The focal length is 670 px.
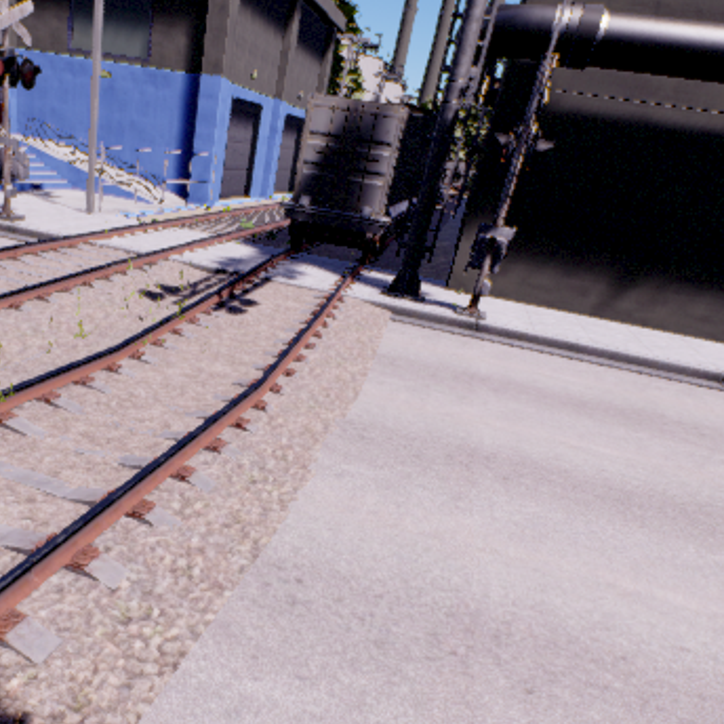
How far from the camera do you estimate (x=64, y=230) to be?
17484 mm

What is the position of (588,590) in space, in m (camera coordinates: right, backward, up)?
(1.98, -6.25, -2.09)

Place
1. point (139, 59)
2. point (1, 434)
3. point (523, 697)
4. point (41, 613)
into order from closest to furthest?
point (41, 613) → point (523, 697) → point (1, 434) → point (139, 59)

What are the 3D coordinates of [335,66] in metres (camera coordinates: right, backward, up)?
(-2.53, -52.58, 20.58)

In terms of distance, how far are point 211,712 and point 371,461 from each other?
4.41 m

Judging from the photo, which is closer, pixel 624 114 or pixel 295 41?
pixel 624 114

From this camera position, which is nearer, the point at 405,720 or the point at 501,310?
the point at 405,720

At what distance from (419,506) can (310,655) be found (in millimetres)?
2854

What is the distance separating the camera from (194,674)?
400 cm

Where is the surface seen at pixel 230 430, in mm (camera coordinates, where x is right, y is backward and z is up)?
(-1548, -7629, -811)

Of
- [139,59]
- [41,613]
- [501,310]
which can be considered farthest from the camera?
[139,59]

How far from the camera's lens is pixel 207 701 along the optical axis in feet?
12.5

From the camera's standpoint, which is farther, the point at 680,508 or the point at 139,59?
the point at 139,59

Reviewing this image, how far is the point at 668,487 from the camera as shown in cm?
922

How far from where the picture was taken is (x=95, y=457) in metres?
6.22

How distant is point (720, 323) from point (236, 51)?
23055 millimetres

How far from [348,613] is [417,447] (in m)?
3.83

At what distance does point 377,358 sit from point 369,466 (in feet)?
15.5

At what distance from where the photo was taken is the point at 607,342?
16.5 m

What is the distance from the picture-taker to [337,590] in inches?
209

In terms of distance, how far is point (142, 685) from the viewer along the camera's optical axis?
12.1 ft

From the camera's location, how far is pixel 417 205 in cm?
1682

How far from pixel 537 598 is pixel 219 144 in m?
28.2
